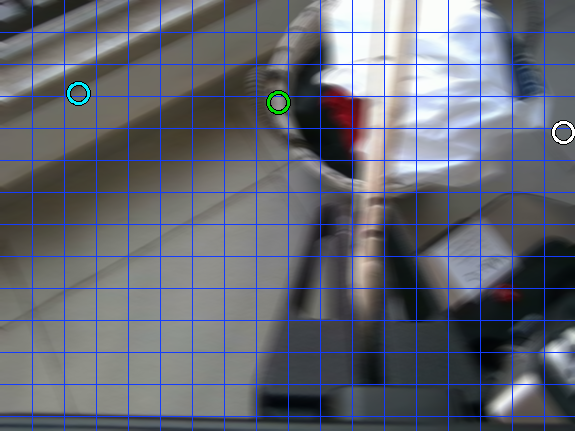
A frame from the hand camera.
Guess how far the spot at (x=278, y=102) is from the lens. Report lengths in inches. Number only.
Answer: 23.1
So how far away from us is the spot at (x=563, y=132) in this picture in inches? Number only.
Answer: 35.0
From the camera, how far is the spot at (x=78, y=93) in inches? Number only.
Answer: 28.9
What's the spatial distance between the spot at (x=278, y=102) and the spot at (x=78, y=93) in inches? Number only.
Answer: 15.6
